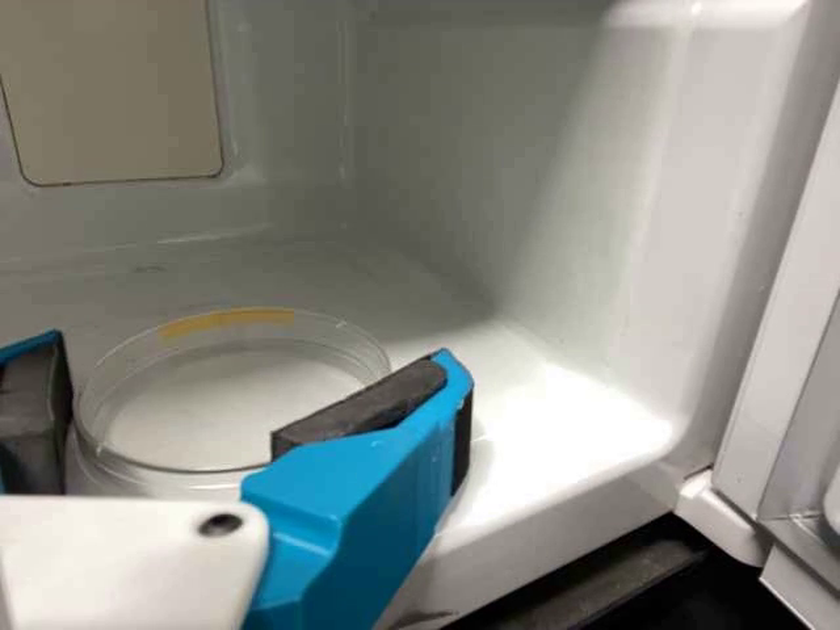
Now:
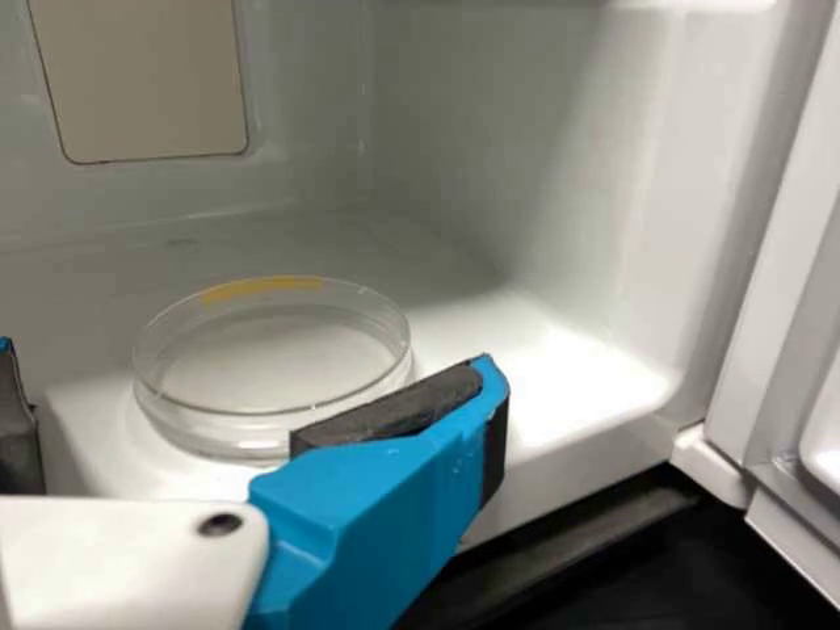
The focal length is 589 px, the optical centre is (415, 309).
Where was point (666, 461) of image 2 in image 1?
[670, 511]
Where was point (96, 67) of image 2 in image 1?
[60, 84]
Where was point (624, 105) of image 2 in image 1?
[622, 128]
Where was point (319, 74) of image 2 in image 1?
[299, 96]
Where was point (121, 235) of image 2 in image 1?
[83, 262]
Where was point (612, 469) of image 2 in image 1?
[613, 523]
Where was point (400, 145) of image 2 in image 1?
[383, 169]
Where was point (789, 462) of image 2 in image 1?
[810, 519]
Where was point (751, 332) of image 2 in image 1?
[765, 374]
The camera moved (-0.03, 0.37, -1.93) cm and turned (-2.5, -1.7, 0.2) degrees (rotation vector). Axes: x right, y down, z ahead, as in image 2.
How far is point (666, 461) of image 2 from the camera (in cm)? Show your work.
In image 1: (670, 511)
Lens distortion: small
With the camera's turn undone = (670, 511) rotated by (2.5, 1.7, -0.2) degrees = (688, 484)
Disparity in y = 484 - 461 = 23 px
Pixels from centre = 484 - 309 = 175 px
Depth = (focal length * move down - pixels from centre * move ahead) / disparity = (589 * 0.37 - 175 * (-1.93)) / 23 = (217.93 - (-337.75)) / 23 = 555.68 / 23 = 24.2 cm
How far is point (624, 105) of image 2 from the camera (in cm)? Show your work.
In image 1: (622, 128)
Lens distortion: small
With the camera's turn undone = (622, 128) rotated by (2.5, 1.7, -0.2) degrees = (644, 97)
Disparity in x = 644 - 624 = 20 px
Pixels from centre = 644 - 415 = 229 px
Depth = (focal length * move right - pixels from centre * move ahead) / disparity = (589 * (-0.03) - 229 * (-1.93)) / 20 = (-17.67 - (-441.97)) / 20 = 424.3 / 20 = 21.2 cm
